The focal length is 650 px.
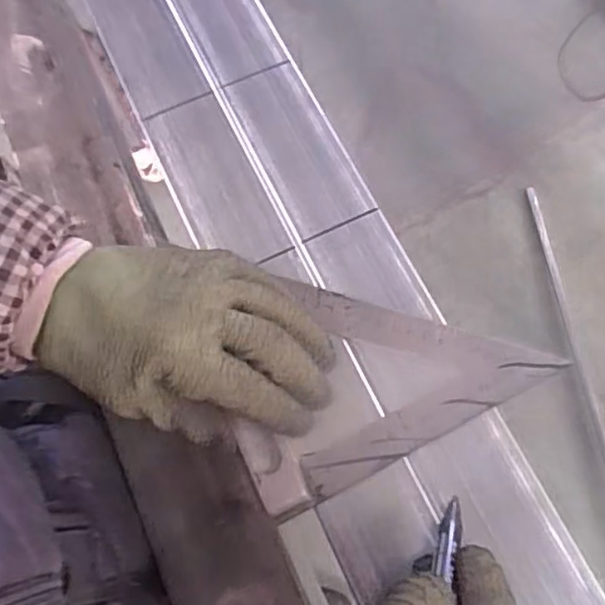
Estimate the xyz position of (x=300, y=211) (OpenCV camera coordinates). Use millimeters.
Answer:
(-1, -61, 438)

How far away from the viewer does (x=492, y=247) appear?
1359 millimetres

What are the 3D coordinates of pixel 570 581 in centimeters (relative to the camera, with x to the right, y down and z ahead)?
(14.3, 14.9, 34.4)

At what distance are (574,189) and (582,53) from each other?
1.121 feet

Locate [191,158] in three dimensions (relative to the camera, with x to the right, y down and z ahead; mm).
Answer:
(-76, -101, 463)

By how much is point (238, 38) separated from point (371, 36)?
119.1 centimetres

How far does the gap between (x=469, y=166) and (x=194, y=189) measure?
3.508ft

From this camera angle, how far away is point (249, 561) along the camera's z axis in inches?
17.25

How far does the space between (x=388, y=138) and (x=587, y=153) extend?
0.455 metres

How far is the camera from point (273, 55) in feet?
1.581

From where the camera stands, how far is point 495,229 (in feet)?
4.464

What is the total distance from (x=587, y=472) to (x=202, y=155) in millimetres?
1027

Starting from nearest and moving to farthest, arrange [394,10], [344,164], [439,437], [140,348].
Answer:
[140,348]
[439,437]
[344,164]
[394,10]

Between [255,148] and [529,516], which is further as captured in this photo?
[255,148]

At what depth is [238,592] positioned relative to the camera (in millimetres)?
430

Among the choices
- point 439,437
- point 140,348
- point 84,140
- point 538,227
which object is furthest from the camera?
point 538,227

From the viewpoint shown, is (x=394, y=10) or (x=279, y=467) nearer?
(x=279, y=467)

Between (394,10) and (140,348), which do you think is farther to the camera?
(394,10)

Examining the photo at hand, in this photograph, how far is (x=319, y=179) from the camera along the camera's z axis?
17.43 inches

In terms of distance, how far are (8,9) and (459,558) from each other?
58.6cm

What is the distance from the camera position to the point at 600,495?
1158 mm

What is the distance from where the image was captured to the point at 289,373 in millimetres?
365

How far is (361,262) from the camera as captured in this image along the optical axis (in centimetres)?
42.1
